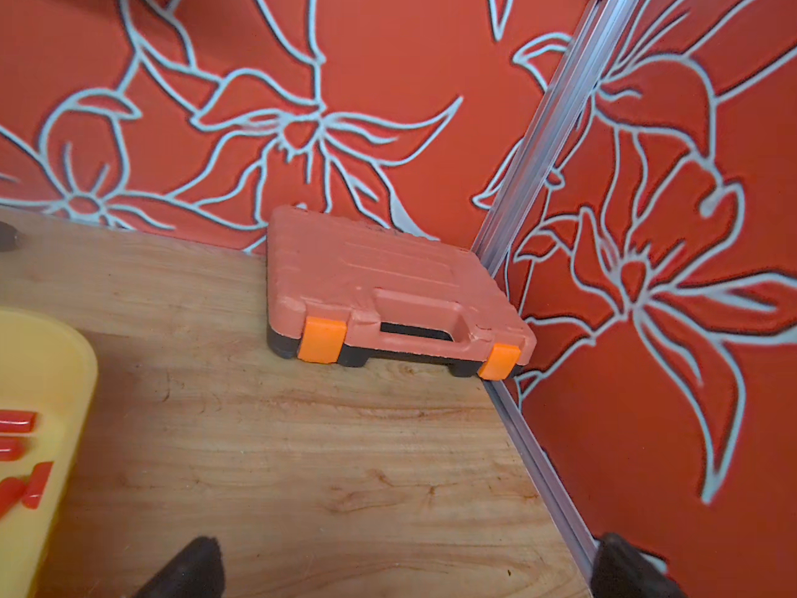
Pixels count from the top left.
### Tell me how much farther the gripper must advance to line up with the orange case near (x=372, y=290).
about 0.306 m

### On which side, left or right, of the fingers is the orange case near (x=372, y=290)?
left

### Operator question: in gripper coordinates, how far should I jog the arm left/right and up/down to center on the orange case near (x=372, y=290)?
0.036 m left, 0.068 m down

